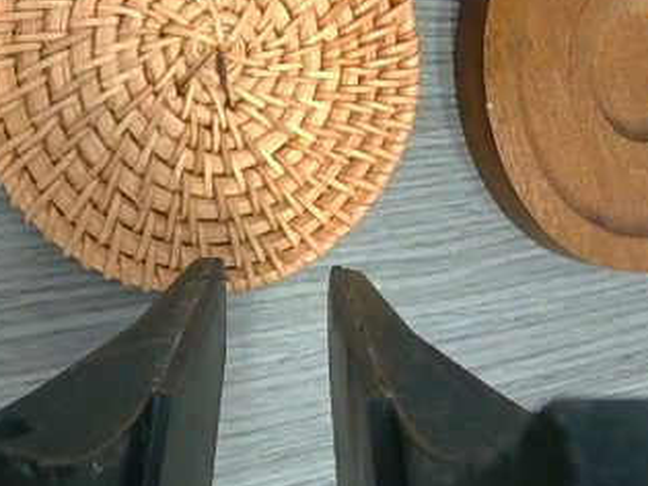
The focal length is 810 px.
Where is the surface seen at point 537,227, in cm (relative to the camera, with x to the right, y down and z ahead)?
(5.2, -0.4, 19.9)

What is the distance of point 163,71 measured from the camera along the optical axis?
15.6 centimetres

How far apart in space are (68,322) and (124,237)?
2.1cm

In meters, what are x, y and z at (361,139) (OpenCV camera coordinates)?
(0.008, -0.023, 0.178)

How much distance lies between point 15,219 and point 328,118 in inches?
2.67

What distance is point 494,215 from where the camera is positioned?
8.01 inches

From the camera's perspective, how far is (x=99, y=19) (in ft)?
0.486

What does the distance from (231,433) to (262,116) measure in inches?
2.78

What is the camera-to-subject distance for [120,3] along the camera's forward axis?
15.0 centimetres

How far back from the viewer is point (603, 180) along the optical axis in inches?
8.07

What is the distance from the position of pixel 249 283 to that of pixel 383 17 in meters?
0.065

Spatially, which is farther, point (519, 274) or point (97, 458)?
point (519, 274)

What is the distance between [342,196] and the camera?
0.582 feet

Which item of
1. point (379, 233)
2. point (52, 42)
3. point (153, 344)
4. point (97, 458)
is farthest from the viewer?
point (379, 233)

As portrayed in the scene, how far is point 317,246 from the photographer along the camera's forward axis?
176 mm

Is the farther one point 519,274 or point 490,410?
point 519,274

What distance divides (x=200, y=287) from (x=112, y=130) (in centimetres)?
4.6

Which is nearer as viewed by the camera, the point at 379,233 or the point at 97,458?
the point at 97,458

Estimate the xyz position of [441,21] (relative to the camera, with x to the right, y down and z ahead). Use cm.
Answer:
(2.8, -5.2, 18.8)

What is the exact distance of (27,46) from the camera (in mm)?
144

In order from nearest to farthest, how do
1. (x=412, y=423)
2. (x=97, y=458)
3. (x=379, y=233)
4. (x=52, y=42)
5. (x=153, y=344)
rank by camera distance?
1. (x=97, y=458)
2. (x=412, y=423)
3. (x=153, y=344)
4. (x=52, y=42)
5. (x=379, y=233)

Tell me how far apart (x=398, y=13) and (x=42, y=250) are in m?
0.091

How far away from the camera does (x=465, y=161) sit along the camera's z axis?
0.197 metres
